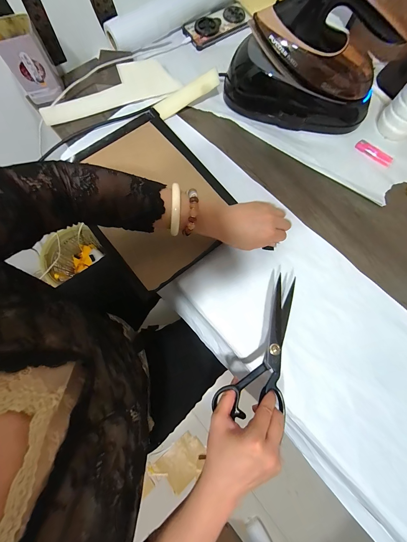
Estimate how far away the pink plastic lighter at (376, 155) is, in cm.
49.6
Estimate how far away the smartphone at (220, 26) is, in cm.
57.1
